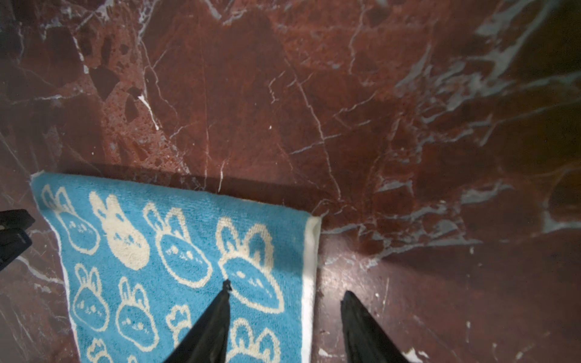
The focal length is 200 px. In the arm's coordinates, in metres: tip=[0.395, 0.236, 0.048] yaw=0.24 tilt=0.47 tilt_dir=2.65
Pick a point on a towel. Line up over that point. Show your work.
Towel: at (176, 251)
Spot straight below the gripper: (295, 271)
Gap right in the image ≈ -0.091 m
Gap up in the image ≈ -0.006 m, after correcting for the viewing angle (in raw pixels, the point is above the landing spot)
Image right, in the arm's axes = (cos(yaw), sin(yaw)) = (cos(0.24), sin(0.24)) = (0.971, 0.238)
Image up, in the arm's axes = (-sin(yaw), cos(yaw)) = (-0.238, 0.971)
Move = gap right × image right + gap up × image up = -0.091 × (0.971, 0.238) + (-0.006) × (-0.238, 0.971) = (-0.087, -0.027) m
Target = tip + move = (0.395, 0.236) + (-0.087, -0.027) = (0.308, 0.209) m
Length of the move = √((-0.087)² + (-0.027)²) = 0.091 m
Lined up to begin with (within 0.02 m)? 0.091 ≥ 0.02, so no
